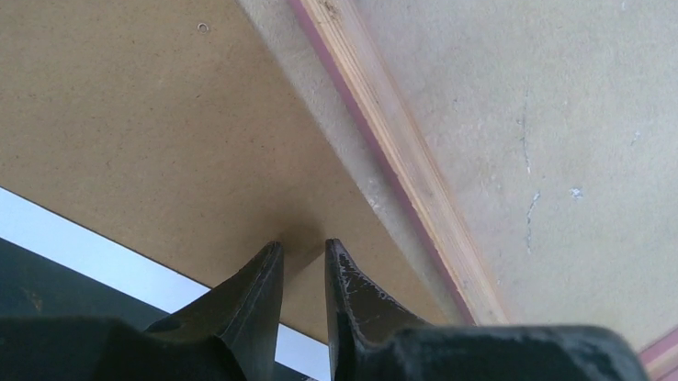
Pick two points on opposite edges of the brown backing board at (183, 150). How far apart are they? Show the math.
Physical span ≈ 9.1 cm
Opposite edges: (136, 250), (246, 20)
Span in pixels = sqrt((246 - 136)^2 + (250 - 20)^2) = 255 px
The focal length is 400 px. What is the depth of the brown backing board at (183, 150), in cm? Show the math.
Distance = focal length * physical span / span in pixels = 400 * 9.1 / 255 = 14.3 cm
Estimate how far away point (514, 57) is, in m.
0.158
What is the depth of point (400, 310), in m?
0.082
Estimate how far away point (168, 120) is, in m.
0.136
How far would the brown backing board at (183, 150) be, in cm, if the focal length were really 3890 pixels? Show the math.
Distance = focal length * physical span / span in pixels = 3890 * 9.1 / 255 = 138.8 cm
